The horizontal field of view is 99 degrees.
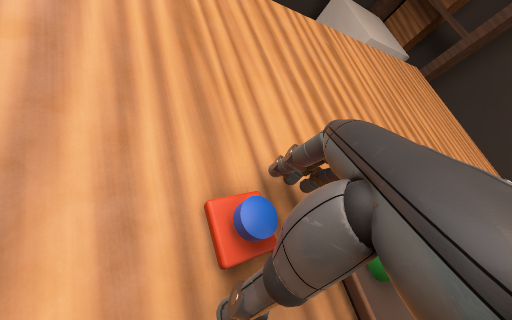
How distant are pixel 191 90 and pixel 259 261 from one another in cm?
20.6

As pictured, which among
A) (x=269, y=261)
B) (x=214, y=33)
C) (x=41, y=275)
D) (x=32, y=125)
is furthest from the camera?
(x=214, y=33)

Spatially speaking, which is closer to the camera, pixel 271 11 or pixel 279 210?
pixel 279 210

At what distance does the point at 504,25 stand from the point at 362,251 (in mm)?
2213

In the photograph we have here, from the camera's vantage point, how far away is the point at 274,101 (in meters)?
0.341

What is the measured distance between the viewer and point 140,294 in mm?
153

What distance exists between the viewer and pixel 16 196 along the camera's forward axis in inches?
5.69

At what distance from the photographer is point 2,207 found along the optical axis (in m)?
0.139

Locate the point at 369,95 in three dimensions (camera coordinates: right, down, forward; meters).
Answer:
(0.292, -0.166, 0.564)

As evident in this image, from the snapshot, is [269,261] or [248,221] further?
[248,221]

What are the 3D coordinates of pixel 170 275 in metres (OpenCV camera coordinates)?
(-0.065, 0.088, 0.167)

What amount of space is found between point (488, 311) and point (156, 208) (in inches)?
7.54

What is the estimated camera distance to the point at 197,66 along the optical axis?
11.45 inches

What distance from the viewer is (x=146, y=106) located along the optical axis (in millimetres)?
225

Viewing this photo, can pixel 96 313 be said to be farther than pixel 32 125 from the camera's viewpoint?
No

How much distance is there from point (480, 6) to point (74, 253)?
2.676 meters

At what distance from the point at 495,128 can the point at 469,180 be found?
2369 mm

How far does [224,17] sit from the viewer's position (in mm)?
384

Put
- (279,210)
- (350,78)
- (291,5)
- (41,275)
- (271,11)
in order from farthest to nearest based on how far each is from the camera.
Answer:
(291,5), (350,78), (271,11), (279,210), (41,275)

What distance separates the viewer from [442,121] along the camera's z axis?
824mm

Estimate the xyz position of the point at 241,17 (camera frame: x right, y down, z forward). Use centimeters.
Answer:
(-2.7, -27.0, 41.6)

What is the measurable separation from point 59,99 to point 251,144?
0.186m

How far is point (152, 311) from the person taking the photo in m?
0.152
